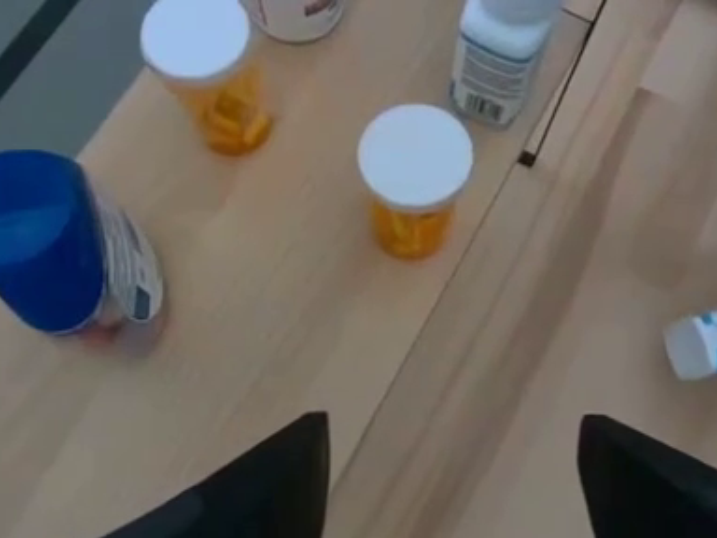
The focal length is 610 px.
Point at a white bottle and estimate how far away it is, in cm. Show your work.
Pixel: (514, 30)
Opposite edges: (459, 38), (536, 66)
Apparent span = √((536 − 459)² + (66 − 38)²) = 82 px
True span ≈ 3.6 cm
Distance from the camera = focal length × true span / apparent span = 610 × 3.6 / 82 = 26.8 cm
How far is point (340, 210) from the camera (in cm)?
30.0
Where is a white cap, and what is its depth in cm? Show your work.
Pixel: (415, 142)
Opposite edges: (359, 157), (473, 157)
Apparent span = 473 − 359 = 114 px
True span ≈ 4.4 cm
Distance from the camera = focal length × true span / apparent span = 610 × 4.4 / 114 = 23.5 cm
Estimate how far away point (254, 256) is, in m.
0.29
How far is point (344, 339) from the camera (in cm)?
28.5
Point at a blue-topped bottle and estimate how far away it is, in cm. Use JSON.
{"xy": [58, 251], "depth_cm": 20.0}
